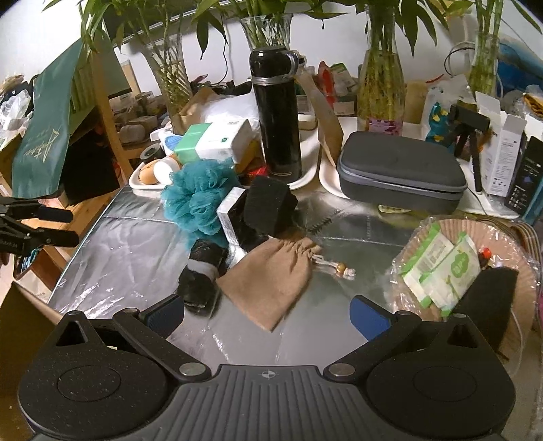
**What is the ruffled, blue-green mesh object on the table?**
It is a bath pouf.

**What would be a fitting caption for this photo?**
Robot gripper over a cluttered table

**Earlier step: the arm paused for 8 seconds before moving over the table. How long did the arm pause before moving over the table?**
8 seconds

**Estimate depth: the pouf at x=197, y=200. (in centimeters) Tell me briefly.**
The pouf at x=197, y=200 is at a depth of 36.0 centimetres.

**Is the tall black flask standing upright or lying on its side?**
Standing upright

**What is the depth value of the spot at x=272, y=275, in centimeters? Answer in a sentence.**
The z-distance from the camera to the spot at x=272, y=275 is 33.1 centimetres.

**What's the distance between point x=201, y=408 and point x=297, y=212, in centimeters? Answer in a sentence.**
The vector from point x=201, y=408 to point x=297, y=212 has a length of 38.5 centimetres.

**What is the depth value of point x=297, y=212, in centimeters? Answer in a sentence.**
The distance from the camera to point x=297, y=212 comes out to 41.5 centimetres.

